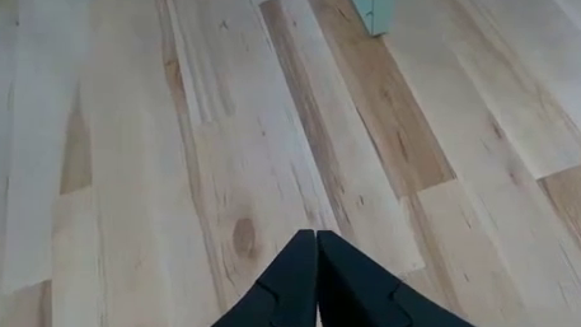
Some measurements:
What's the camera's distance to pixel (167, 302)? Use millimeters. Return JSON.
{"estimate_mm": 283}
From where the camera stands, is pixel (155, 120) or pixel (27, 10) closer? Return JSON.
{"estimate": "pixel (155, 120)"}
How much distance lies between pixel (155, 120) and pixel (312, 311), point to point? Use millimeters. Return JSON.
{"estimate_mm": 324}
how far past pixel (305, 313) is pixel (248, 71), depth-wise
Use millimeters. Return JSON.
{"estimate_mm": 299}
I'd like the distance from the camera to pixel (312, 311). Use millimeters. Return JSON.
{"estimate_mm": 65}
Depth of pixel (247, 269) from the viewer? Use millimeters. Return JSON.
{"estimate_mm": 282}
